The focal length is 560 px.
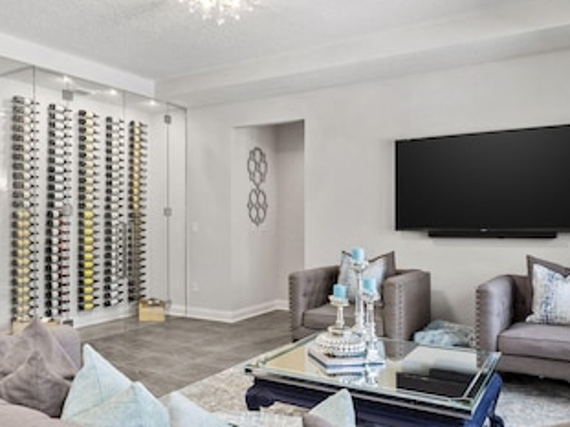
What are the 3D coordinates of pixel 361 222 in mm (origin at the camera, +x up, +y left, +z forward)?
(-98, -724, 5821)

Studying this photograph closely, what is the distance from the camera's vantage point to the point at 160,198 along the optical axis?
6.52m

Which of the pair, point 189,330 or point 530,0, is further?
point 189,330

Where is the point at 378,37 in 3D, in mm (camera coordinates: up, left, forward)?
(1501, -754, 5057)

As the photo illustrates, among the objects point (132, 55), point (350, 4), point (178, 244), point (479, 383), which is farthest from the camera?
point (178, 244)

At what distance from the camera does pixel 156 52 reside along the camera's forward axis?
5256mm

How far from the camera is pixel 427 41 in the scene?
4872 millimetres

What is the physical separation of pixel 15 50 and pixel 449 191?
405 cm

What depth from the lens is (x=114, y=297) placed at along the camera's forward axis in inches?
231

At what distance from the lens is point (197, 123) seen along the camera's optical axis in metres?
6.85

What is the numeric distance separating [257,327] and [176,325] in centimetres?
90

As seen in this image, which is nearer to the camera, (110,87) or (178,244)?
(110,87)

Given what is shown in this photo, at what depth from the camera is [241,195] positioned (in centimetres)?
673

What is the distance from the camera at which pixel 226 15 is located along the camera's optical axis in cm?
438

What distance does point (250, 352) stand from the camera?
16.4 feet

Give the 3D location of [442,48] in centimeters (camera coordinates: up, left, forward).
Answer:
(133, -122, 486)

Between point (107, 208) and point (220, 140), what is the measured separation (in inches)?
67.3

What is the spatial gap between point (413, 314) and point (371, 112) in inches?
82.1

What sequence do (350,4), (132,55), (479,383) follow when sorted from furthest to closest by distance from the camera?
(132,55), (350,4), (479,383)

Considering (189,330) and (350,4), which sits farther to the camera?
(189,330)

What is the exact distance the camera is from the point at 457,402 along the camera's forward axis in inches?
99.3

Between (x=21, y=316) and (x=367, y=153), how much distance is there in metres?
3.68

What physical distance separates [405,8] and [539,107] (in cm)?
150
